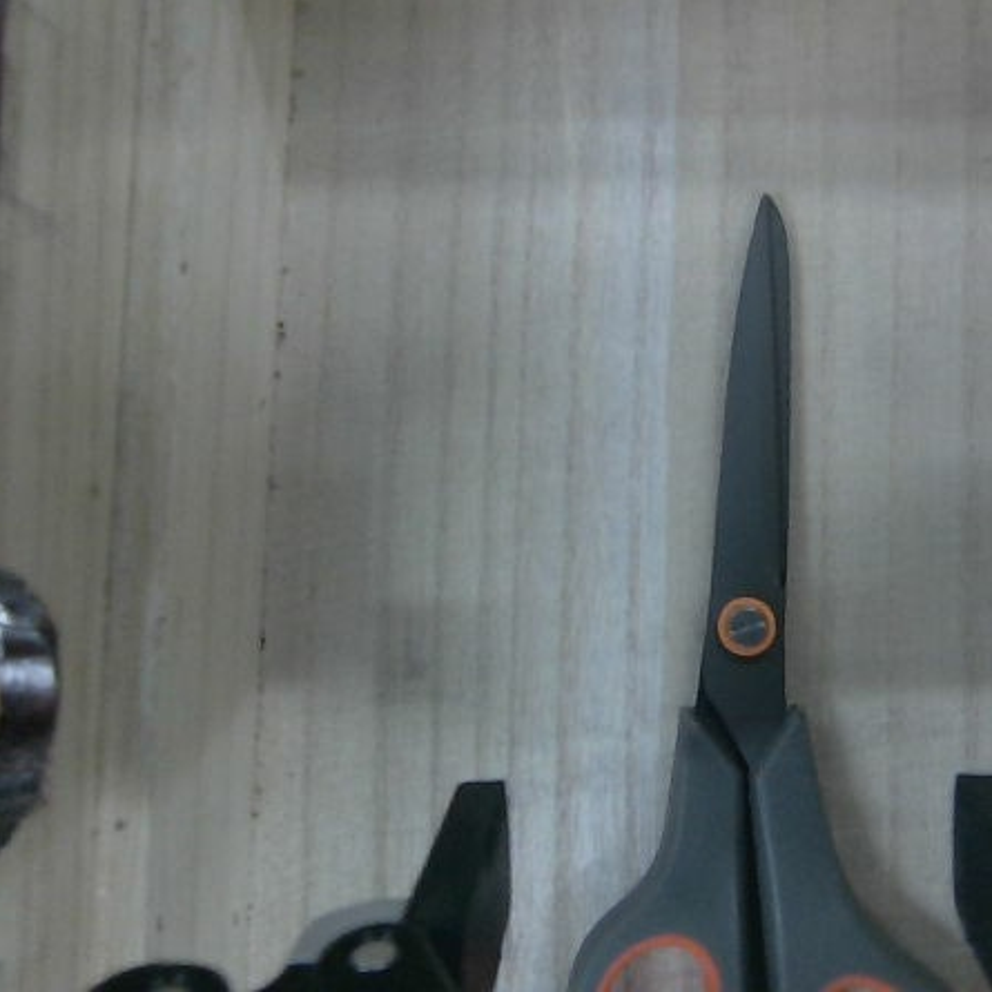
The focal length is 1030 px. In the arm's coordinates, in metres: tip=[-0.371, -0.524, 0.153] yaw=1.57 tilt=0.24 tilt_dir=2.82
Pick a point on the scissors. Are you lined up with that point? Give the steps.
Scissors: pixel (745, 890)
Where the gripper would land: (706, 798)
Gap right in the picture ≈ 0.007 m
Gap up in the picture ≈ -0.016 m
Picture right, in the arm's axes = (cos(yaw), sin(yaw)) = (cos(1.57), sin(1.57)) = (0.001, 1.000)
Picture up, in the arm's axes = (-sin(yaw), cos(yaw)) = (-1.000, 0.001)
Move = gap right * picture right + gap up * picture up = 0.007 * (0.001, 1.000) + (-0.016) * (-1.000, 0.001) = (0.016, 0.007) m
Target = tip + move = (-0.371, -0.524) + (0.016, 0.007) = (-0.355, -0.517) m
Distance to move = sqrt(0.016^2 + 0.007^2) = 0.017 m
Lined up (within 0.02 m)? 0.017 < 0.02, so yes
